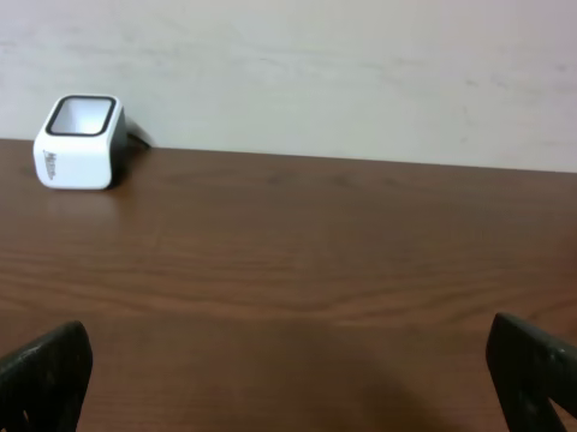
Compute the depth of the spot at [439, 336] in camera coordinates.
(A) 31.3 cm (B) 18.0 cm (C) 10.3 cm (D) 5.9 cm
A
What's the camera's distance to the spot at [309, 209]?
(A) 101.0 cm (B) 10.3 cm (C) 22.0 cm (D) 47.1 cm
D
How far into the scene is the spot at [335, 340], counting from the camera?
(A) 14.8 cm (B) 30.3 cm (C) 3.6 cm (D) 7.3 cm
B
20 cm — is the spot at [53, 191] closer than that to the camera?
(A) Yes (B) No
B
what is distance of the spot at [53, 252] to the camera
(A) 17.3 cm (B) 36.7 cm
B
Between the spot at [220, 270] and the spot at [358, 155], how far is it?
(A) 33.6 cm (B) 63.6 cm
A
